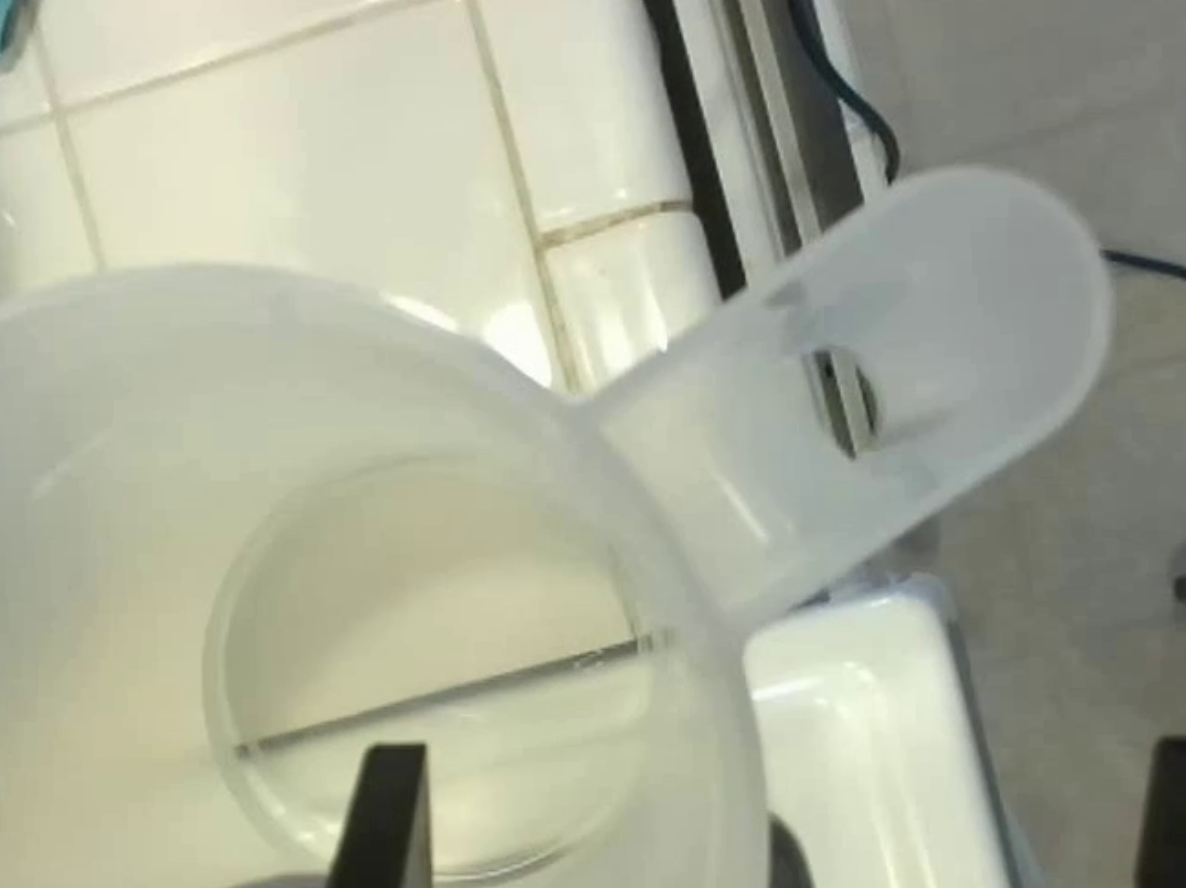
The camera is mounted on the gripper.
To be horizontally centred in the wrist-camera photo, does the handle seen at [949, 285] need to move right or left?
Left.

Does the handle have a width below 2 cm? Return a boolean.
False

